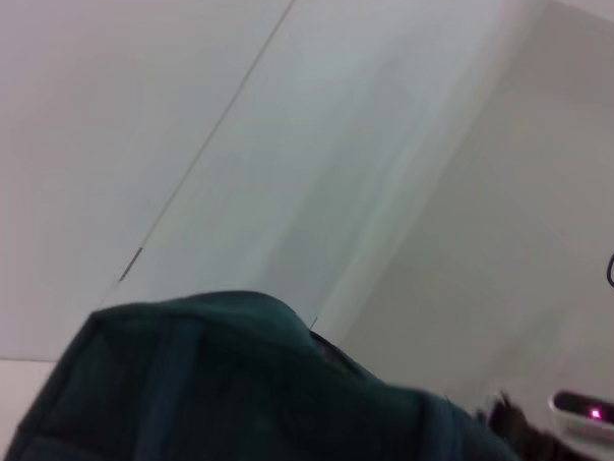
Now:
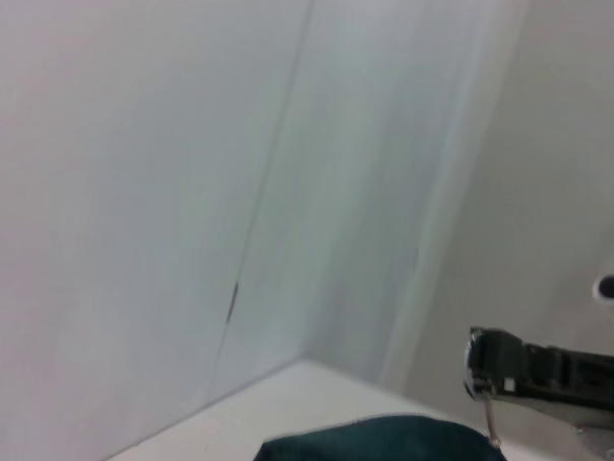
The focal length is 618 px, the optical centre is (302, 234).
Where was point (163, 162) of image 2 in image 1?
[112, 81]
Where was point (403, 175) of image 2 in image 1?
[323, 223]
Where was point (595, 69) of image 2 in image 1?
[510, 197]
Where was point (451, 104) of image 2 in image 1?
[381, 179]
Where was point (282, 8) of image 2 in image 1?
[255, 7]
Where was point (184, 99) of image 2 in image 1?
[149, 35]
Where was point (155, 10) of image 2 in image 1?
out of view
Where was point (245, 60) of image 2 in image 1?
[212, 33]
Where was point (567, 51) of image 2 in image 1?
[491, 175]
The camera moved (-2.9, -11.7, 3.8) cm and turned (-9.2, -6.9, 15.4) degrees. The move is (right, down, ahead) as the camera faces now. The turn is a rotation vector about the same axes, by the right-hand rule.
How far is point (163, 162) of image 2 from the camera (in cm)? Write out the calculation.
In image 1: (112, 81)
Lens distortion: small
With the camera's turn undone = (112, 81) rotated by (9.2, 6.9, -15.4) degrees = (136, 27)
Parallax in y = 27 - 162 = -135 px
Pixels from centre = 27 - 234 = -207 px
Depth = (focal length * move down - pixels from centre * move ahead) / parallax = (618 * (-11.7) - (-207) * 3.8) / (-135) = (-7230.6 - (-786.6)) / (-135) = -6444 / (-135) = 47.7 cm
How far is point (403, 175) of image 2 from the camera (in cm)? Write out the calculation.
In image 1: (323, 223)
Lens distortion: small
With the camera's turn undone = (323, 223) rotated by (9.2, 6.9, -15.4) degrees = (381, 107)
Parallax in y = 107 - 175 = -68 px
Pixels from centre = 107 - 234 = -127 px
Depth = (focal length * move down - pixels from centre * move ahead) / parallax = (618 * (-11.7) - (-127) * 3.8) / (-68) = (-7230.6 - (-482.6)) / (-68) = -6748 / (-68) = 99.2 cm
